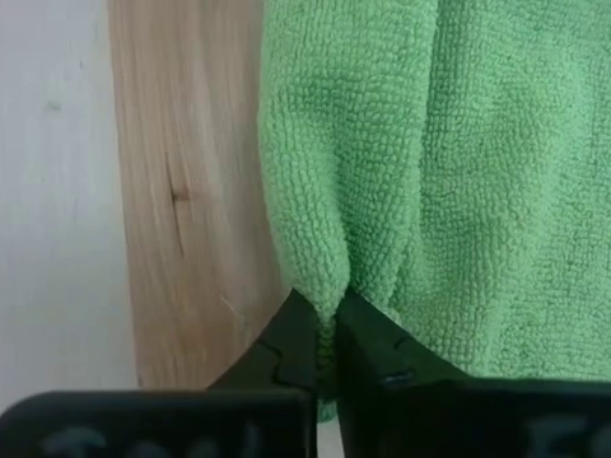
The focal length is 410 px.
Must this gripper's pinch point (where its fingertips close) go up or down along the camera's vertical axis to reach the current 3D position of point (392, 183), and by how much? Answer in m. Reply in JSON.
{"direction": "up", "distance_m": 0.031}

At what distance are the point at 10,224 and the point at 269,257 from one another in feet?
0.22

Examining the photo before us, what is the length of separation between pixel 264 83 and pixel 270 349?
2.90 inches

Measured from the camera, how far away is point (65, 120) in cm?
10.2

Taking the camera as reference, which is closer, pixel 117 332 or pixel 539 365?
pixel 117 332

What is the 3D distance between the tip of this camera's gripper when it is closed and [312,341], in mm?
35

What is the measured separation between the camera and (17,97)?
0.10 meters

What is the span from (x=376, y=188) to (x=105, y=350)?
8.2cm

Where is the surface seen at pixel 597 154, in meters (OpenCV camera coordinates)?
(0.095, -0.024, 0.142)

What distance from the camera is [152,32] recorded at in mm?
109

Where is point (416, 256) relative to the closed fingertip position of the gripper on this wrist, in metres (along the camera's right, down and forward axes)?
(0.030, -0.011, 0.012)

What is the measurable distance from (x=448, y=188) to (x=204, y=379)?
88 millimetres

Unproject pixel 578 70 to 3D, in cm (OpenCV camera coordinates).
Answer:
(8.8, -5.2, 14.2)

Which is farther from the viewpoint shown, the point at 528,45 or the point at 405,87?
the point at 528,45

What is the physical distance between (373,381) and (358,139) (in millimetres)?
68

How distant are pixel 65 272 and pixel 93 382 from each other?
2.9 cm

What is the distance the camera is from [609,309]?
0.14m

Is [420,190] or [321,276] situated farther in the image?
[420,190]

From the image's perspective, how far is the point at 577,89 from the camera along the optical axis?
0.464ft

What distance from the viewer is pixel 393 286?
0.388 feet

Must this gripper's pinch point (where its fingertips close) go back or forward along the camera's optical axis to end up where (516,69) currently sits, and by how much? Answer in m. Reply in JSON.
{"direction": "forward", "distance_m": 0.024}

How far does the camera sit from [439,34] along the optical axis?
0.12 m

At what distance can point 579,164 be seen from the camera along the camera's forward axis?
14.1 centimetres

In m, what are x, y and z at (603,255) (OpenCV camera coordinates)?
(0.096, 0.008, 0.141)

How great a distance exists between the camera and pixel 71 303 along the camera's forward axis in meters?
0.10
